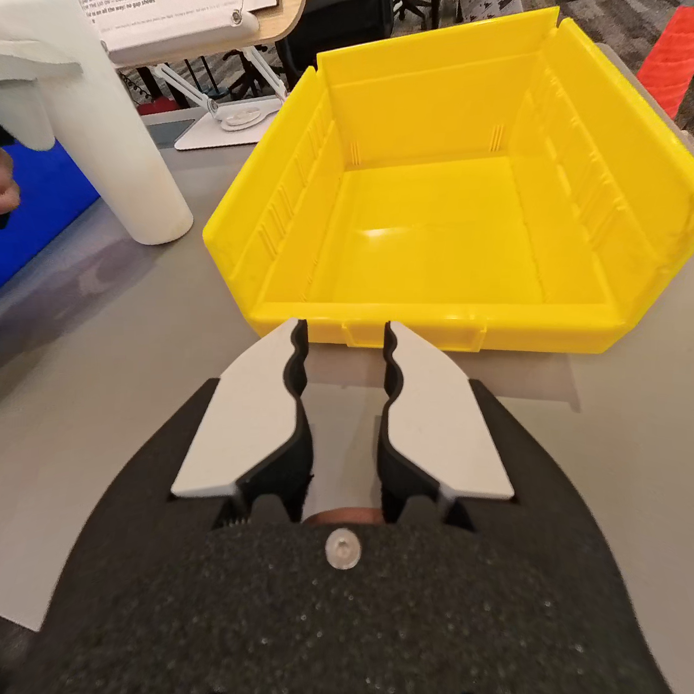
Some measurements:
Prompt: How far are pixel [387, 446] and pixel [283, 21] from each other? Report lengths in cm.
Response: approximately 47.9 cm

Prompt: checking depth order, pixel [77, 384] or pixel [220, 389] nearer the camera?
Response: pixel [220, 389]

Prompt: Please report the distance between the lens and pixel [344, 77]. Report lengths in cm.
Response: approximately 29.7 cm

